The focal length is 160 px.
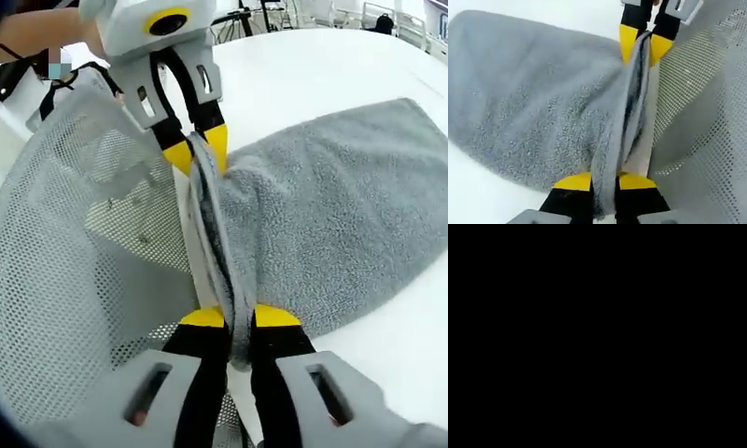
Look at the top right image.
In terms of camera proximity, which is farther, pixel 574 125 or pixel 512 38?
pixel 512 38

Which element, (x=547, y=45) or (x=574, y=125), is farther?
(x=547, y=45)

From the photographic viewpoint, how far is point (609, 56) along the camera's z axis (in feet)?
0.566

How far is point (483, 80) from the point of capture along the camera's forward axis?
147 millimetres

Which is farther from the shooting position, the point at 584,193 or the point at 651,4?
the point at 651,4

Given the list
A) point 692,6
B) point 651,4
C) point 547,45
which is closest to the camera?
point 692,6

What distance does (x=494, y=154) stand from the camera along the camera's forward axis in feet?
0.401

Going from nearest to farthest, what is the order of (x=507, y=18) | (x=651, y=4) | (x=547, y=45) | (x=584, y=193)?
1. (x=584, y=193)
2. (x=651, y=4)
3. (x=547, y=45)
4. (x=507, y=18)

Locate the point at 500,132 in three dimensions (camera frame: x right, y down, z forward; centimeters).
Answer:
(-8.9, 2.0, 13.1)

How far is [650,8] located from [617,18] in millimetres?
113

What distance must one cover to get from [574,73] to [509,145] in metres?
0.094

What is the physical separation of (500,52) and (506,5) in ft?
0.497

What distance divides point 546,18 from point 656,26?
173 millimetres

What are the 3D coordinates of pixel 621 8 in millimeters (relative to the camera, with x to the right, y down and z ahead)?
(41, -191, 258)

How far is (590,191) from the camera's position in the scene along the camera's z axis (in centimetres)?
8.5

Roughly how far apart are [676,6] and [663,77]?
0.317 ft

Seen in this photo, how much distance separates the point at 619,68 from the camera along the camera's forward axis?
16.4 cm

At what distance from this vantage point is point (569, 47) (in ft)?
0.590

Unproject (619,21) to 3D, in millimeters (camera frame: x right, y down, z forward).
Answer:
(33, -147, 238)

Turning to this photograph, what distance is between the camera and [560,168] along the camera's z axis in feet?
0.402

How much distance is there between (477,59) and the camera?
0.511 ft

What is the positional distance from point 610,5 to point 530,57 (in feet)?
0.613

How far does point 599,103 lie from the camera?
0.144m
